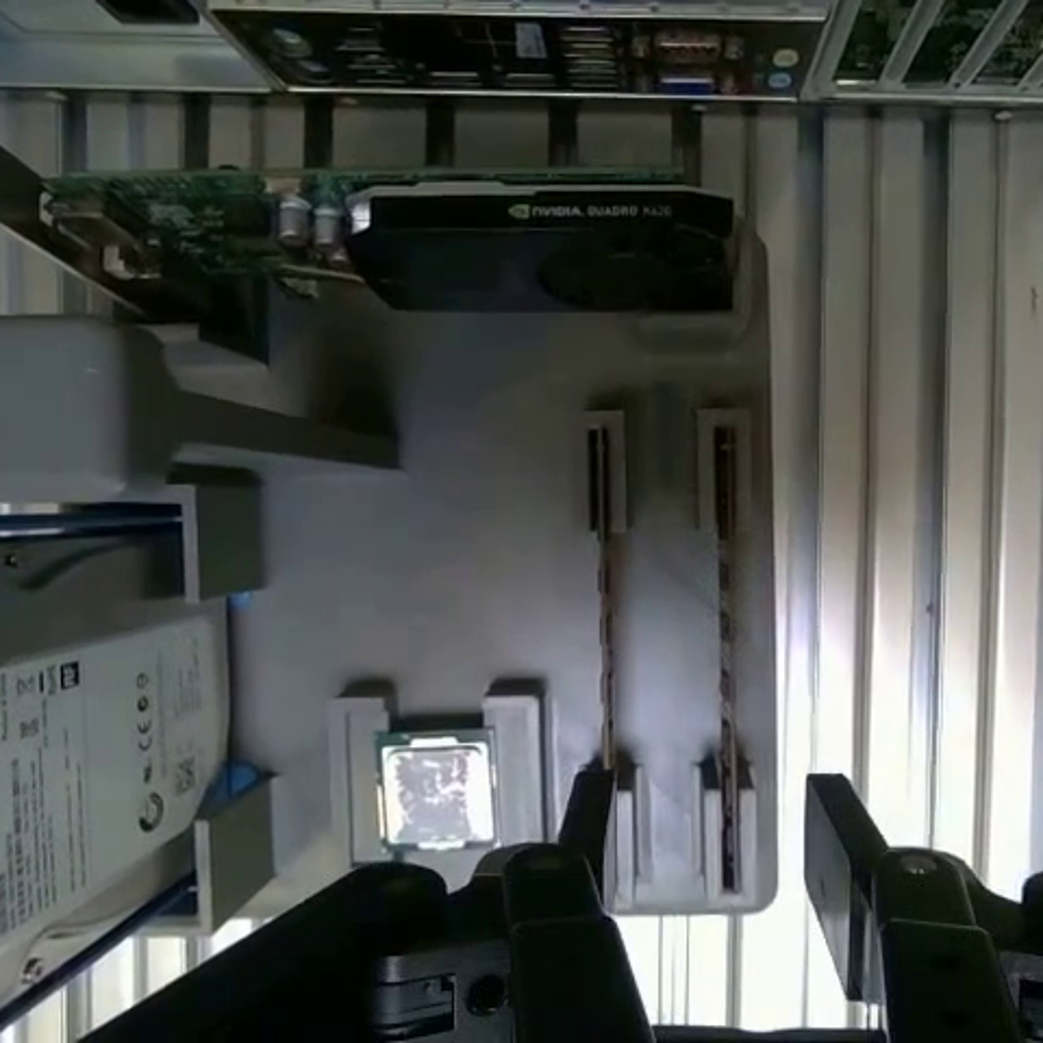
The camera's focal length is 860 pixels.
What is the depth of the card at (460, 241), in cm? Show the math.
True size ≈ 15.6 cm
Edges: (61, 241), (735, 241)
Apparent size = 735 - 61 = 674 px
Distance = focal length × true size / apparent size = 860 × 15.6 / 674 = 19.9 cm
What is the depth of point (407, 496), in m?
0.27
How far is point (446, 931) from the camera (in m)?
0.10
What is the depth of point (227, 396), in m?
0.27
